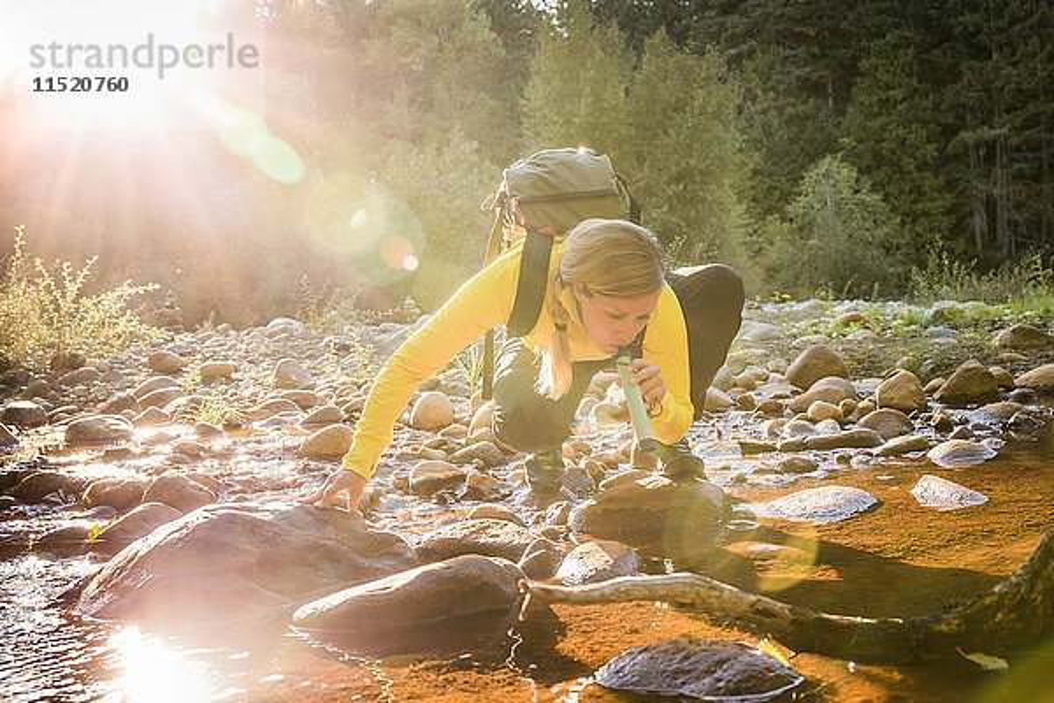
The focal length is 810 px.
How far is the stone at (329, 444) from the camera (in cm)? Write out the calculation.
Endpoints: (301, 442), (352, 442)
Physical size ≈ 27.3 cm
Size in pixels = 352 - 301 = 51 px
Depth = focal length * physical size / size in pixels = 810 * 27.3 / 51 = 433.6 cm
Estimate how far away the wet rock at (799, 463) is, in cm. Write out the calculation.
Endpoints: (778, 465), (819, 465)
Physical size ≈ 18.0 cm
Size in pixels = 819 - 778 = 41 px
Depth = focal length * physical size / size in pixels = 810 * 18.0 / 41 = 355.6 cm
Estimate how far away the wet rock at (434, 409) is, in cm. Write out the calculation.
Endpoints: (410, 412), (454, 412)
Physical size ≈ 27.9 cm
Size in pixels = 454 - 410 = 44 px
Depth = focal length * physical size / size in pixels = 810 * 27.9 / 44 = 513.6 cm
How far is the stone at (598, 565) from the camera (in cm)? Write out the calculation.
Endpoints: (555, 574), (640, 559)
Physical size ≈ 27.2 cm
Size in pixels = sqrt((640 - 555)^2 + (574 - 559)^2) = 86 px
Depth = focal length * physical size / size in pixels = 810 * 27.2 / 86 = 256.2 cm
